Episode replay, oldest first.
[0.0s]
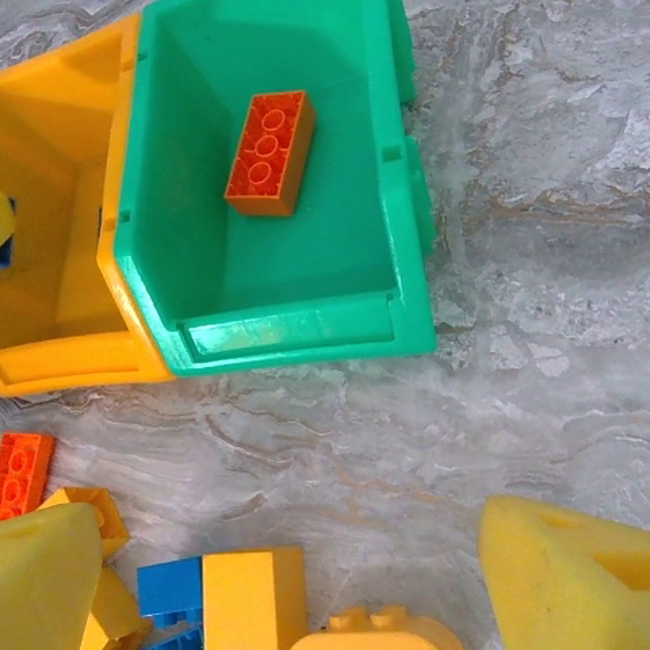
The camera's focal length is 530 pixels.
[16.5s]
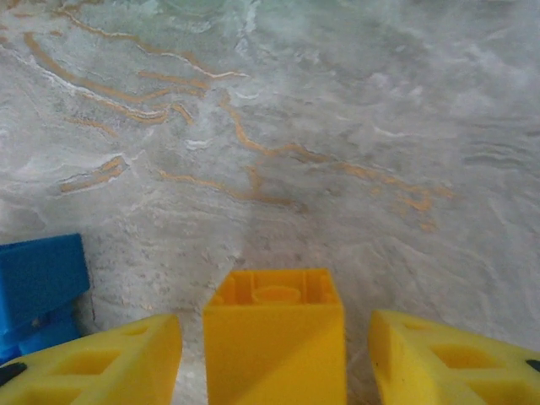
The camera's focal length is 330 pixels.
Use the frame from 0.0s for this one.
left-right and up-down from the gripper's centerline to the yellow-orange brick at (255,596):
0.012 meters left, 0.108 meters down
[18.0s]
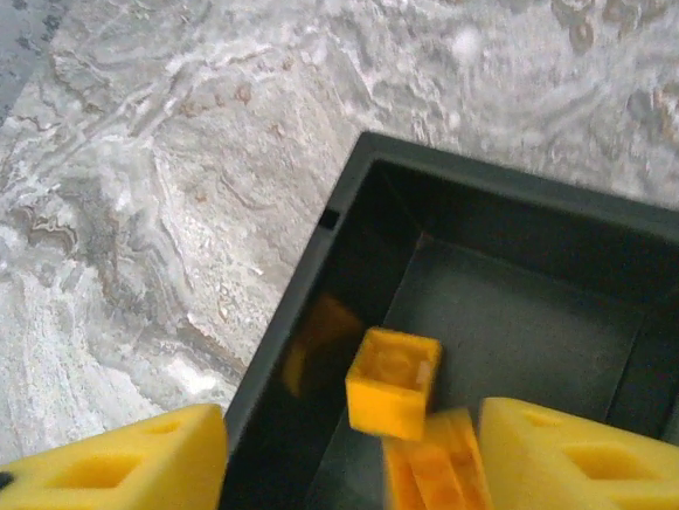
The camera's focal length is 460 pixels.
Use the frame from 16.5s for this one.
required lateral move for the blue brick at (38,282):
left
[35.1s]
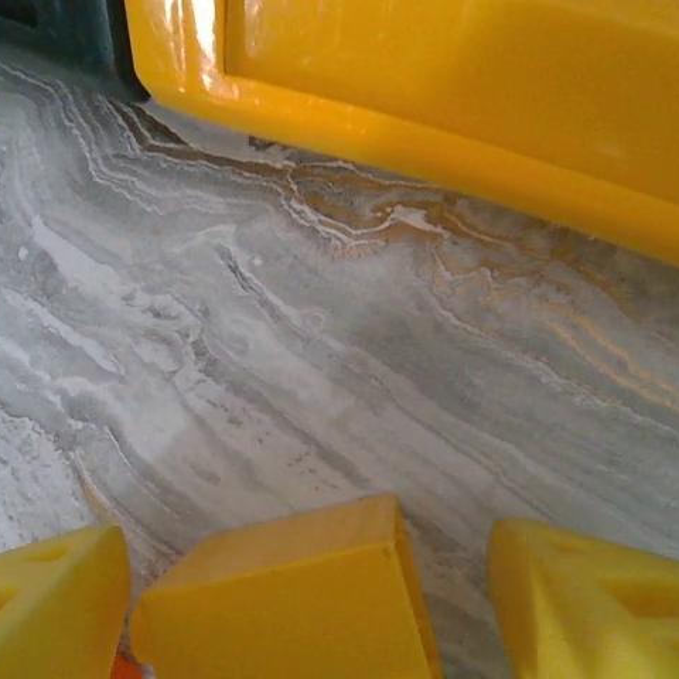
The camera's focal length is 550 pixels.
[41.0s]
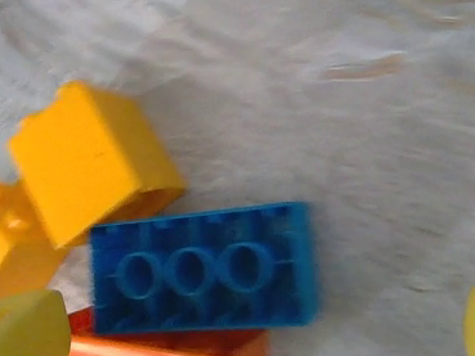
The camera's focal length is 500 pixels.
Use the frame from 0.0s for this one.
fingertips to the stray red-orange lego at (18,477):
0.263 meters
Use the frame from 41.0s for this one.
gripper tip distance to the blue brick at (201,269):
0.053 meters
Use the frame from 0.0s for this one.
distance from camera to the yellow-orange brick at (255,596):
0.201 meters
